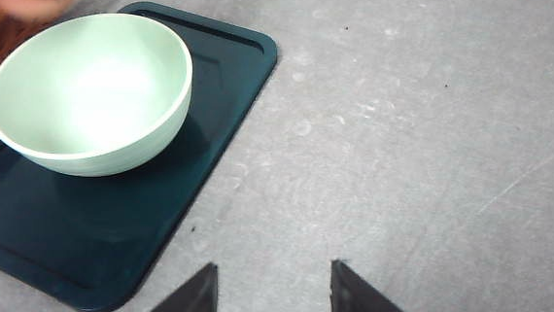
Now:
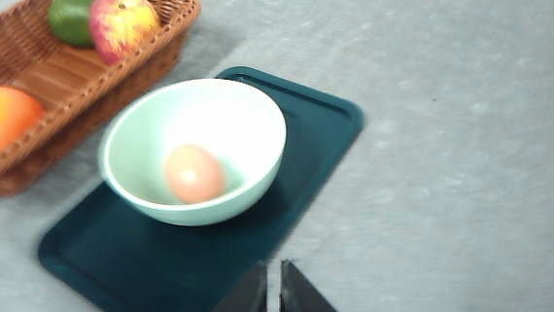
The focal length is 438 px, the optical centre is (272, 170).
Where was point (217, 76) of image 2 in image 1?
[115, 13]
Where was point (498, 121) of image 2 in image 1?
[408, 45]
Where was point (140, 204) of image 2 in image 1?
[38, 157]
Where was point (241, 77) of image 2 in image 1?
[142, 13]
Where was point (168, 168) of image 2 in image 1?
[68, 117]
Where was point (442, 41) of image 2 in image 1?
out of view
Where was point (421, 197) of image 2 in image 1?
[338, 126]
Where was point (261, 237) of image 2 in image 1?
[180, 181]
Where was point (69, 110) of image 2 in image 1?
out of view
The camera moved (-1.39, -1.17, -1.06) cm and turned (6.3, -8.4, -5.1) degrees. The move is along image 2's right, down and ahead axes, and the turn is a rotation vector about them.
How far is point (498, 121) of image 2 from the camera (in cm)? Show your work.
Match in image 1: (408, 45)
Lens distortion: small
Without the rotation = (408, 45) rotated by (-6.3, 8.4, 5.1) degrees = (487, 106)
Disparity in y = 106 − 121 = -15 px
Pixels from centre = 106 − 170 = -64 px
Depth = (focal length × move down − pixels from centre × move ahead) / disparity = (438 × (-1.17) − (-64) × (-1.06)) / (-15) = (-512.46 − 67.84) / (-15) = -580.3 / (-15) = 38.7 cm
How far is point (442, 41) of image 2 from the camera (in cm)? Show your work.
Match in image 1: out of view, so can't triangulate
Depth ≈ 47.8 cm
